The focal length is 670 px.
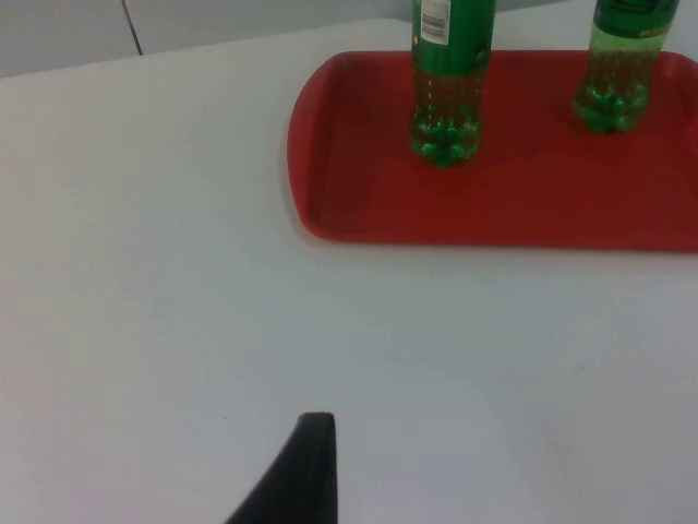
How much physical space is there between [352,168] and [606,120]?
0.225m

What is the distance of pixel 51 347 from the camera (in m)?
0.478

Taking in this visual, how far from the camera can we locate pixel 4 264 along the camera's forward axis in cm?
53.1

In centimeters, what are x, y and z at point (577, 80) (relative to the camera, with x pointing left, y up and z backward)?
(-21.5, 18.6, -64.6)

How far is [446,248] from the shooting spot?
522 millimetres

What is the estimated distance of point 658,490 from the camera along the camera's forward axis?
0.395 metres

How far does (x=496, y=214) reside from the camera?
538mm

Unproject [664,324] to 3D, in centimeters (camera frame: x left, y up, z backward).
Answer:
(-21.6, -3.5, -46.8)

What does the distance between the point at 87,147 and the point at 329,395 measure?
0.350m

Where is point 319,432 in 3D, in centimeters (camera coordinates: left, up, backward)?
(0.5, -2.5, -10.6)

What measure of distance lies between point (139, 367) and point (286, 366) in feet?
0.334

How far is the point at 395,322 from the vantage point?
479mm

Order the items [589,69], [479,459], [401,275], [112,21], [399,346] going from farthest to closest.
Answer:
[112,21] → [589,69] → [401,275] → [399,346] → [479,459]

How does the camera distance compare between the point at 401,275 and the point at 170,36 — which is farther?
the point at 170,36

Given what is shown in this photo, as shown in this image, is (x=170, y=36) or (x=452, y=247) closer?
(x=452, y=247)

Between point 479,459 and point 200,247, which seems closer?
point 479,459

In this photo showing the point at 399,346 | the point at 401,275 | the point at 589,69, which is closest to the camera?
the point at 399,346

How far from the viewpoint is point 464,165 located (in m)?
0.578

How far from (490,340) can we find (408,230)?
0.377ft

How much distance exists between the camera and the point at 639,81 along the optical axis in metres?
0.563

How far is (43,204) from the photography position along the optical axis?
57.4 cm

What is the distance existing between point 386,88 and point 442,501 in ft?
1.332

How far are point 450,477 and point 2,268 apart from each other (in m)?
0.377
